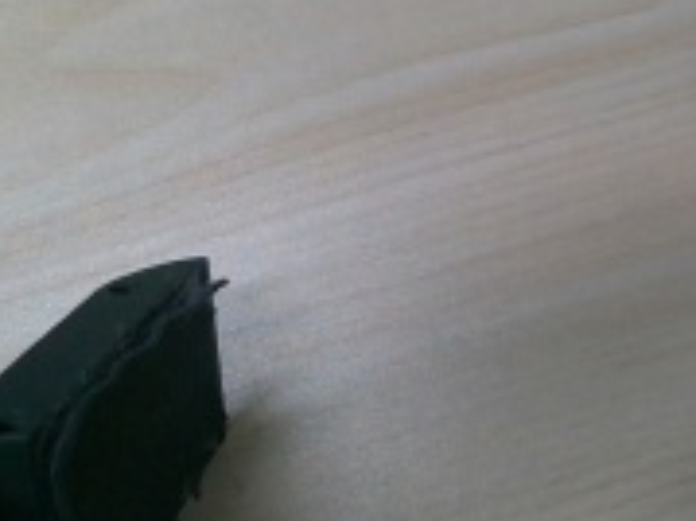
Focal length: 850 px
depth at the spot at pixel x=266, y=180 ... 12.7 centimetres.
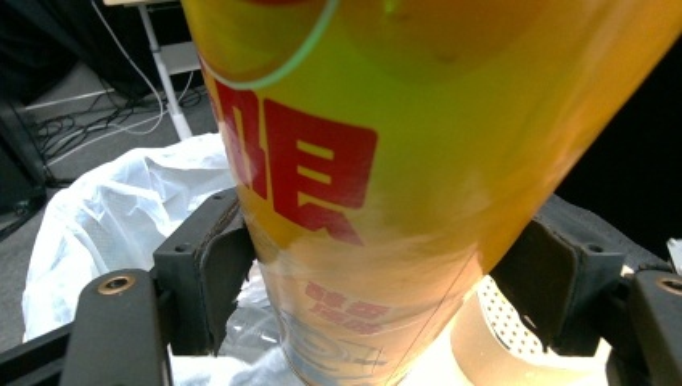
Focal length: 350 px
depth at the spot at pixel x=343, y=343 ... 8.3 centimetres.
